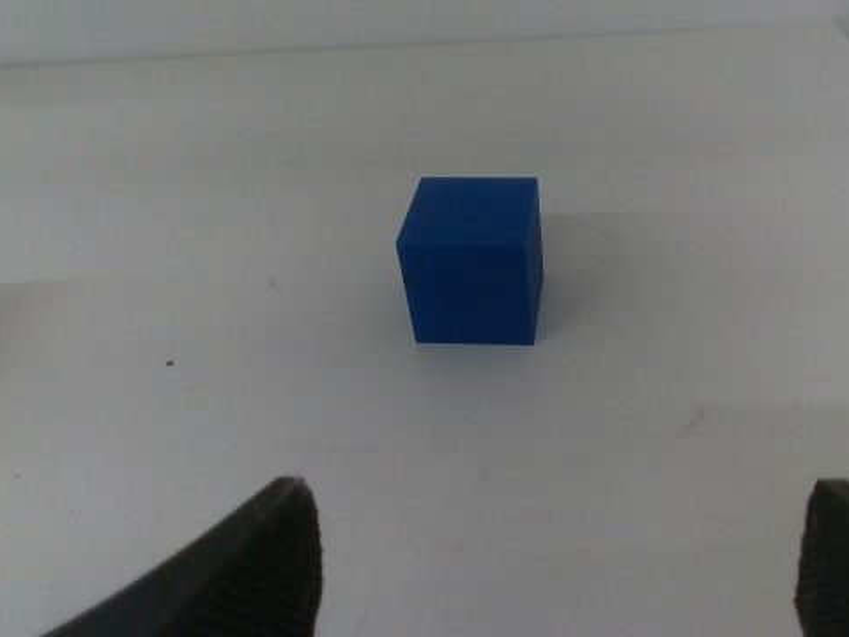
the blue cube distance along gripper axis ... 19.6 centimeters.
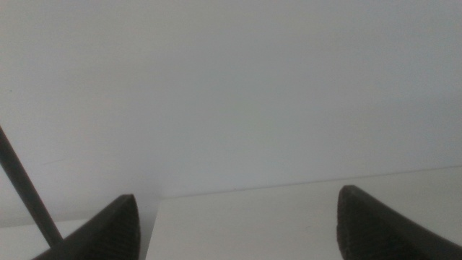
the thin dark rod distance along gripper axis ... 22.2 centimeters.
